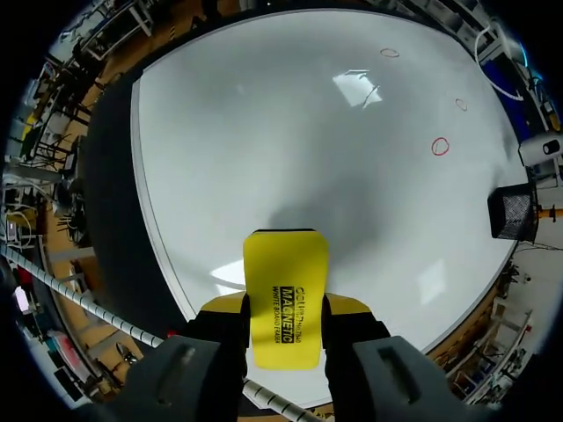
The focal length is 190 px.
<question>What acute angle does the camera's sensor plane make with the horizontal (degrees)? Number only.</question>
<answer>3</answer>
